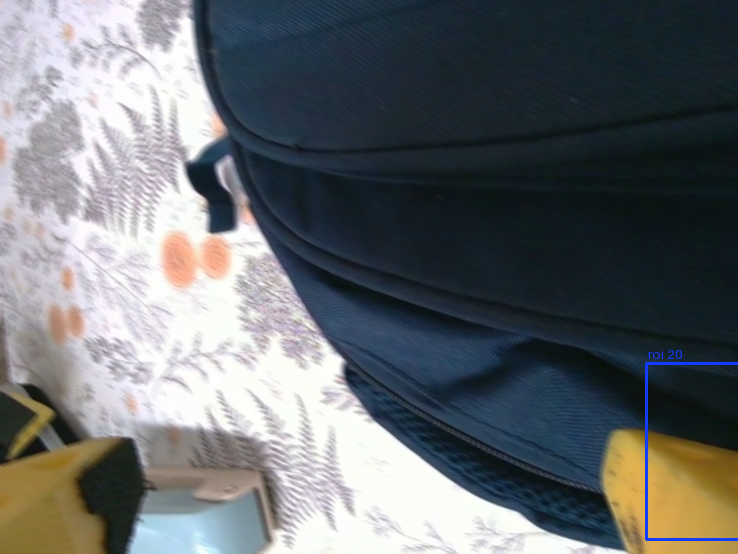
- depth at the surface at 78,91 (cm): 39
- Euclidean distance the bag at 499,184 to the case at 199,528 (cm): 26
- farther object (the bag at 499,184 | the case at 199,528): case
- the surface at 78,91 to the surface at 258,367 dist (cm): 28
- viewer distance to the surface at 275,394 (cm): 29
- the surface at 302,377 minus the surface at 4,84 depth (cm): -20
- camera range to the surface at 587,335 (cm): 9
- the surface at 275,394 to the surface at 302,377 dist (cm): 3
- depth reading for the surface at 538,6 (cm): 9
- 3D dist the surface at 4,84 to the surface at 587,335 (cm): 59
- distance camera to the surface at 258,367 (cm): 29
